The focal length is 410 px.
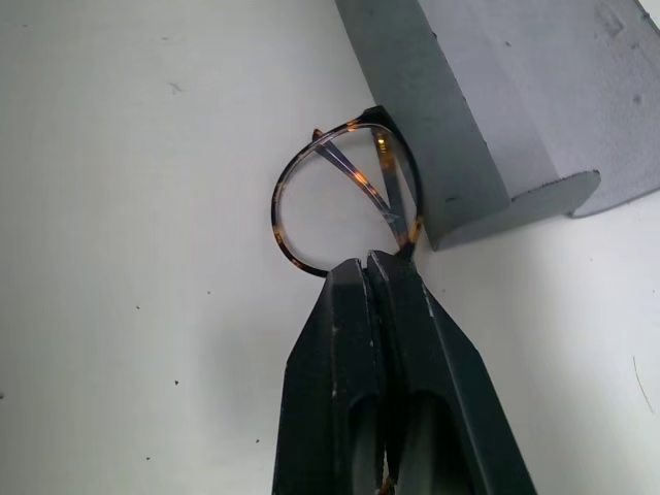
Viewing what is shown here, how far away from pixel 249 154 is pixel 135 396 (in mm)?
82

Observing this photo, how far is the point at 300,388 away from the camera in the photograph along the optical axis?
2.39 inches

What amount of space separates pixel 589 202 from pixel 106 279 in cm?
17.7

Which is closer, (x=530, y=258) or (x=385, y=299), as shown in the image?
(x=385, y=299)

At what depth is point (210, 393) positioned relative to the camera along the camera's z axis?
4.37 inches

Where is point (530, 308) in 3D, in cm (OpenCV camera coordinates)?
(7.0, 2.1, 13.7)

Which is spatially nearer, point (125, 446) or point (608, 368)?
point (125, 446)

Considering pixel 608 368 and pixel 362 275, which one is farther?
pixel 608 368

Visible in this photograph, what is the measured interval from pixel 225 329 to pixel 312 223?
1.71 inches

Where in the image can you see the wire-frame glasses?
[347,211]

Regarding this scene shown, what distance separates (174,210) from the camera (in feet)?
0.421

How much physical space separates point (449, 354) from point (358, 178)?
8.9 cm

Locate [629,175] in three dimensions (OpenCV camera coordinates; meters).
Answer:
(0.131, -0.031, 0.172)

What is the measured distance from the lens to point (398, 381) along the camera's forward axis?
0.061m

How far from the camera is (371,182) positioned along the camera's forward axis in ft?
0.466

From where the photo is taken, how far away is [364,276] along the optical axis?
8.3 centimetres

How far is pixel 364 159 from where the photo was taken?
0.475 feet

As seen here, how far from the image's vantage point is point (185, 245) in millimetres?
125
